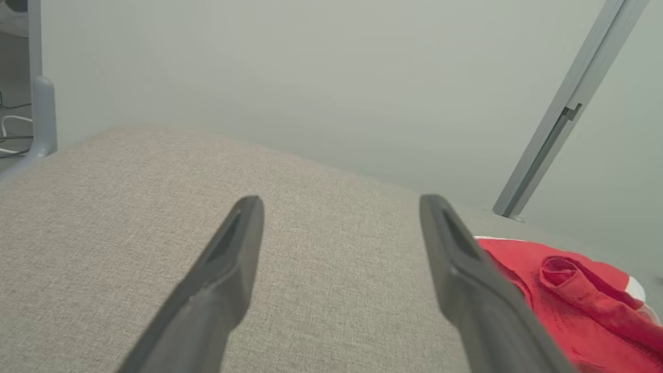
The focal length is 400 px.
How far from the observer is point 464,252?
8.2 centimetres

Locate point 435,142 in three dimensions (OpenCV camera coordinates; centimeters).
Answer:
(20.2, -8.4, 76.5)

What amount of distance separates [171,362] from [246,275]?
26 mm

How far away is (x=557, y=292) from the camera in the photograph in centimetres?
27.4

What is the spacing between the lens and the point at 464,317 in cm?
7.5

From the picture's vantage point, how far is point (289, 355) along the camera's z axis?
0.254m

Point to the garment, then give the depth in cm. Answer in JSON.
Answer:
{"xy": [599, 329], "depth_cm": 27.4}

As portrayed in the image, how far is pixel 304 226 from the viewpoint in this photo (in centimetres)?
37.1

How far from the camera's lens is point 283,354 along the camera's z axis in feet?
0.833

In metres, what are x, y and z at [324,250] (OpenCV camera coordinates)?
(-0.006, 0.056, 0.347)

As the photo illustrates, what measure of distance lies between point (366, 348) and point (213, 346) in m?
0.214

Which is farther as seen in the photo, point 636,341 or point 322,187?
point 322,187

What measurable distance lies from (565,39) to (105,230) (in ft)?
2.394

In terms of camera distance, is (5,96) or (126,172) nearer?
(126,172)

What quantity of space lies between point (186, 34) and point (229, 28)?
79 mm

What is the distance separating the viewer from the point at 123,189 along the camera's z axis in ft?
1.194

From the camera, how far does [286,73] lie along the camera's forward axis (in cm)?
71.9

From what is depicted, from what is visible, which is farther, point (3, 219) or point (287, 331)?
point (3, 219)
